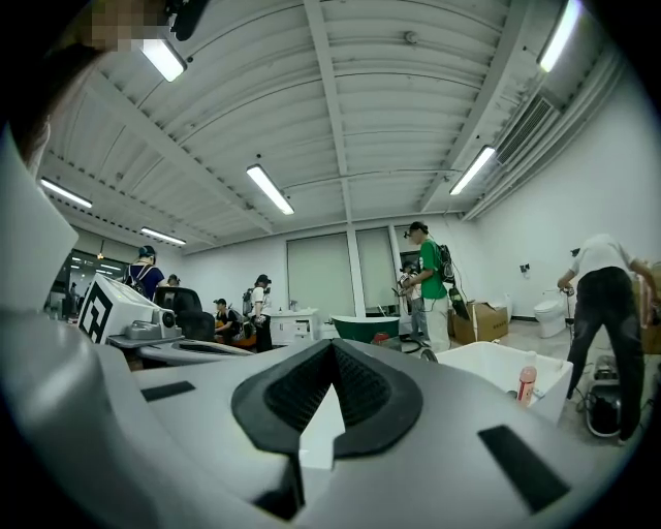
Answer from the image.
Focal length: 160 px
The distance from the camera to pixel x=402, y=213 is 3.36 m.
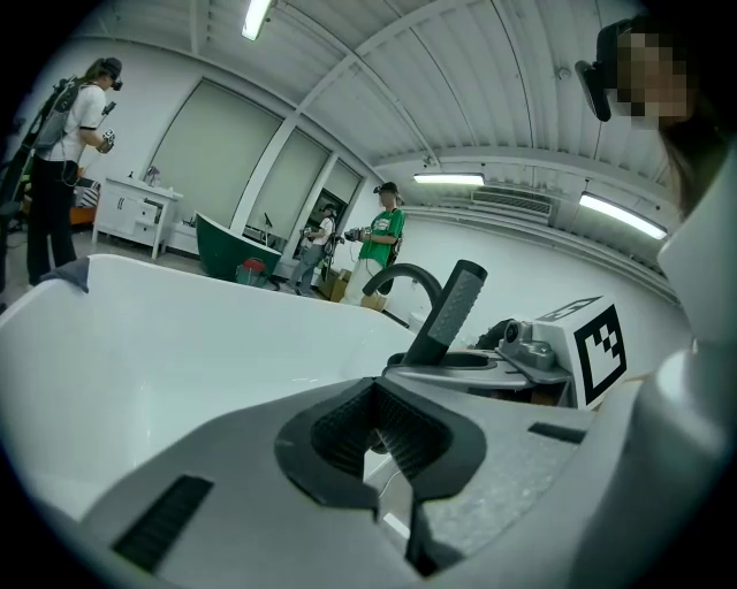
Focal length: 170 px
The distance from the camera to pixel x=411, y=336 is 1.08 m.
